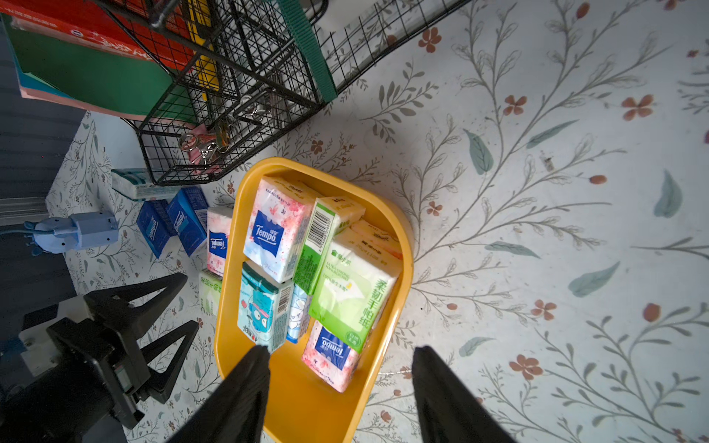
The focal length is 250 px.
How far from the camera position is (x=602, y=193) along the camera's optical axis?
166mm

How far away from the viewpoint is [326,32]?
23.5 centimetres

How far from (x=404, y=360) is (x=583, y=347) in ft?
0.456

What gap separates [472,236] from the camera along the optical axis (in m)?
0.205

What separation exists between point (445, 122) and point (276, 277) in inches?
7.49

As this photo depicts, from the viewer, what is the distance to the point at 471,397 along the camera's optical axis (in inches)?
2.70

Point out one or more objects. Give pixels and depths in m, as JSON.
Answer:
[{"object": "yellow tub", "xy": [303, 406], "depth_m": 0.267}]

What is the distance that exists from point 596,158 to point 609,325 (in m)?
0.108

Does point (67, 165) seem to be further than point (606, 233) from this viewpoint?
Yes

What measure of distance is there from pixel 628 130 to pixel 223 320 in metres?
0.349

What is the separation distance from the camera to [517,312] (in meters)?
0.197

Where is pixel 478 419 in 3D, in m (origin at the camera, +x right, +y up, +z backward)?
(0.034, -0.047, -0.061)

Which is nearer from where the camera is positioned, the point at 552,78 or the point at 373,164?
the point at 552,78

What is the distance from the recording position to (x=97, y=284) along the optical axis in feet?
1.902

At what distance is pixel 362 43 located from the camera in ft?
0.730

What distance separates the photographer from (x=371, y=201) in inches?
6.64

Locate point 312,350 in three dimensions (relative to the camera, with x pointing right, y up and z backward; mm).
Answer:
(-28, -114, -227)

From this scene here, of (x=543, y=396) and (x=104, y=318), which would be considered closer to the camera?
(x=543, y=396)
